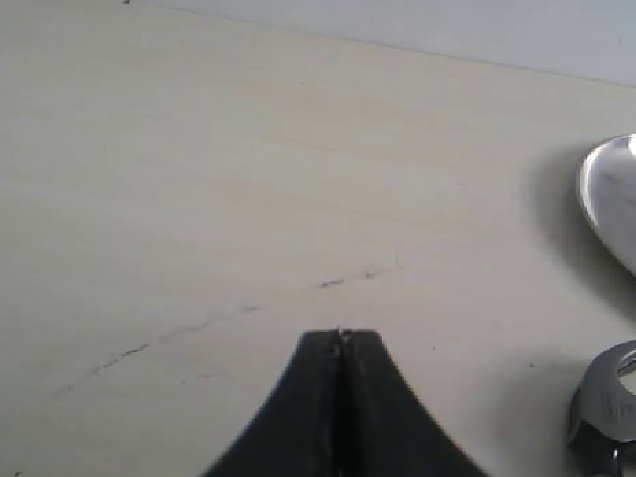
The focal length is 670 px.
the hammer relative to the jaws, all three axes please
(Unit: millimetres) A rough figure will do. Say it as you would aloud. Right: one hundred twenty-one millimetres, down: one hundred twenty-four millimetres and forward: one hundred forty-two millimetres.
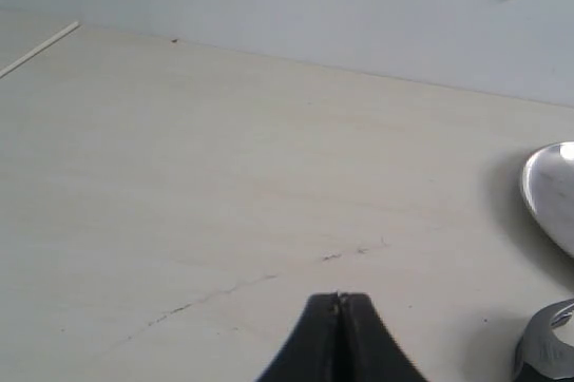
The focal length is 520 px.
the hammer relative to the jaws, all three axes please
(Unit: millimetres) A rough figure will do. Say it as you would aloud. Right: one hundred twenty millimetres, down: one hundred twenty-five millimetres and forward: one hundred forty-one millimetres.
